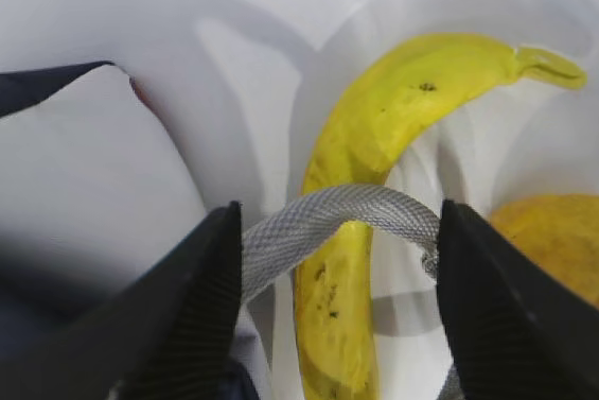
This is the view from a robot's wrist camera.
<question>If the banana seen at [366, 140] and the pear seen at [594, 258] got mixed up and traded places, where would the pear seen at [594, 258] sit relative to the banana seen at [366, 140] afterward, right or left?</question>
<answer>left</answer>
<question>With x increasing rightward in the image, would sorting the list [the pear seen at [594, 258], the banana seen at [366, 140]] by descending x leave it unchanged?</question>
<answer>yes</answer>
